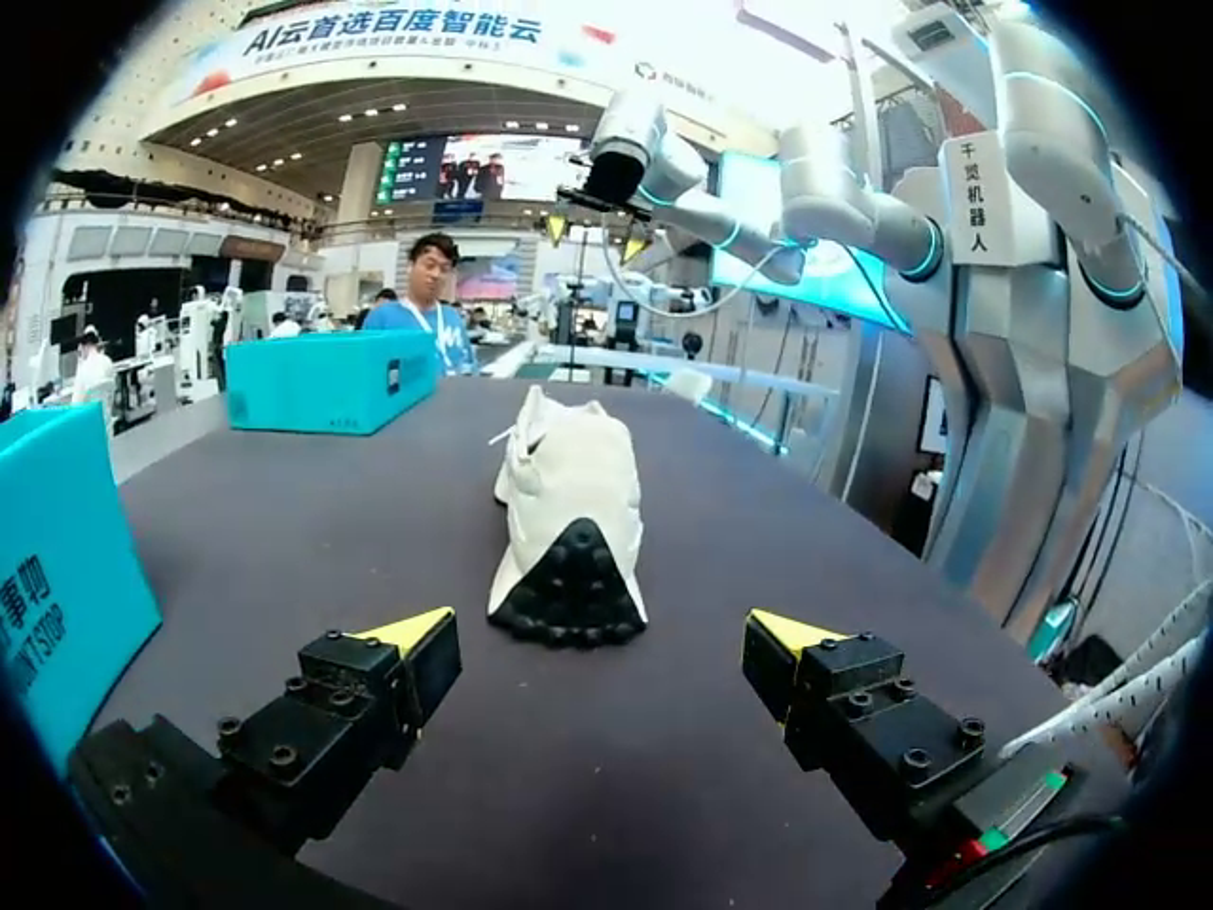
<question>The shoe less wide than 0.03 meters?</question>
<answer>no</answer>
